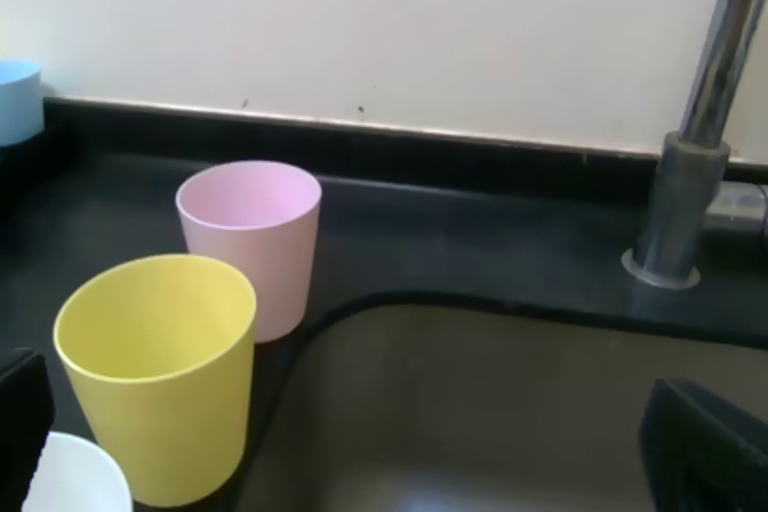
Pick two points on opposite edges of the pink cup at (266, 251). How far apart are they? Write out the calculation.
Physical span ≈ 6.6 cm
Endpoints: (188, 242), (312, 257)
Span in the image = sqrt((312 - 188)^2 + (257 - 242)^2) = 125 px
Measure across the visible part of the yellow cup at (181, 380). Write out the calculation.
Physical span ≈ 6.6 cm
Endpoints: (70, 380), (249, 380)
Span in the image = 249 - 70 = 179 px
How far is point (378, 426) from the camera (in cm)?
32.2
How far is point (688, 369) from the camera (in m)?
0.364
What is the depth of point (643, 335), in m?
0.382
